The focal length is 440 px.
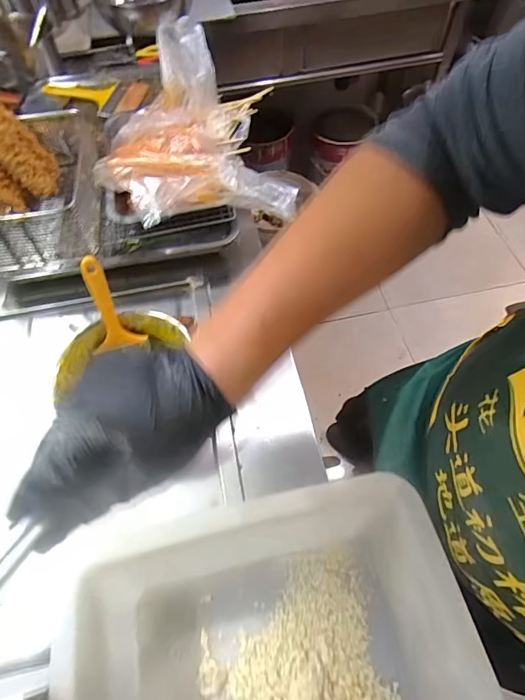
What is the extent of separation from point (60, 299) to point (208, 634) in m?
0.549

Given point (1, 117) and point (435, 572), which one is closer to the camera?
point (435, 572)

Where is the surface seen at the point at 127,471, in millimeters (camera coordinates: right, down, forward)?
(-78, 68, 257)

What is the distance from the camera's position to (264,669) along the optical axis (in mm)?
468

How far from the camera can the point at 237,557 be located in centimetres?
51.2

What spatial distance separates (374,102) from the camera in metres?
2.049

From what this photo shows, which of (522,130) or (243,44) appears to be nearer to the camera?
(522,130)

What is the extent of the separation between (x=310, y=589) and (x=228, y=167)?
555mm

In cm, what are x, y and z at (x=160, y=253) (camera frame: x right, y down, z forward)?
(-17.2, -16.5, 71.7)

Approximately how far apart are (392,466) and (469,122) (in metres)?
0.459

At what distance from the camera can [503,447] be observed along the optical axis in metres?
0.309

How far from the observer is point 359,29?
1.436 m

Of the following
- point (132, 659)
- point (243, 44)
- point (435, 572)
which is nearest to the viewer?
point (435, 572)

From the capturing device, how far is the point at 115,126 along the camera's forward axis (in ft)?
2.794

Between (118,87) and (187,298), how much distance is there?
2.022 ft

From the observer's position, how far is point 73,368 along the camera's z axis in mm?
576

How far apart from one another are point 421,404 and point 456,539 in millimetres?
253

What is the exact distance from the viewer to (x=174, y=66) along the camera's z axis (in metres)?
0.765

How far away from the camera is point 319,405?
68.41 inches

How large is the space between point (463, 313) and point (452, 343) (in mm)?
152

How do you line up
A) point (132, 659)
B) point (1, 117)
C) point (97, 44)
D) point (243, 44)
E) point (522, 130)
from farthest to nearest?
point (243, 44) > point (97, 44) > point (1, 117) > point (132, 659) > point (522, 130)

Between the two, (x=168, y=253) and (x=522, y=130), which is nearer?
(x=522, y=130)

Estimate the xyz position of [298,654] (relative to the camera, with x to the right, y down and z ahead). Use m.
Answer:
(0.034, 0.297, 0.472)
